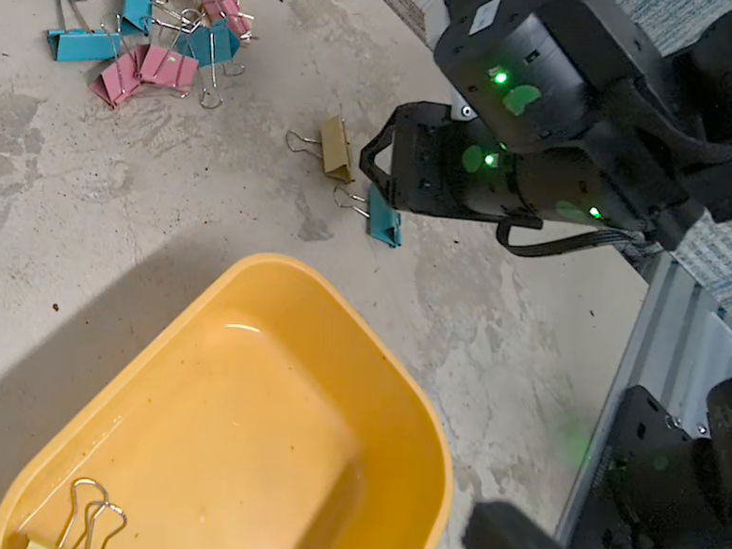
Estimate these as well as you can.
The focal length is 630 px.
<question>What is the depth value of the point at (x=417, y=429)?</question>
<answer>40.1 centimetres, roughly.</answer>
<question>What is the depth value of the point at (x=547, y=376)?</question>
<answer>58.7 centimetres, roughly.</answer>
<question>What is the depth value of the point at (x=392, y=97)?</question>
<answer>63.5 centimetres, roughly.</answer>
